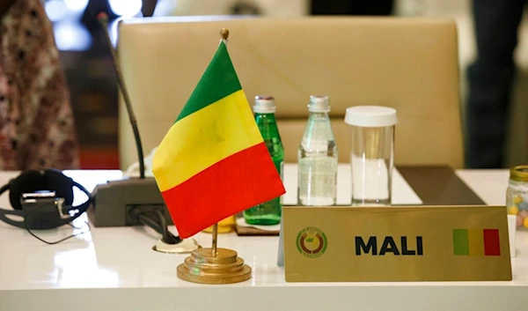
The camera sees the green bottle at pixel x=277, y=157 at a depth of 1.98 metres.
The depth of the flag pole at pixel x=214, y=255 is 1.70 metres.
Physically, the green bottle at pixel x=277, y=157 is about 0.20 metres in length.
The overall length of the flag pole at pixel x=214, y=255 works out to 0.34 metres.
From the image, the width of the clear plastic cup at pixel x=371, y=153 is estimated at 0.07 metres.
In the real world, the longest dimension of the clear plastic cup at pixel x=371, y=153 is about 0.16 metres.
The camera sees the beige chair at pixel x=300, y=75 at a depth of 2.49 metres.
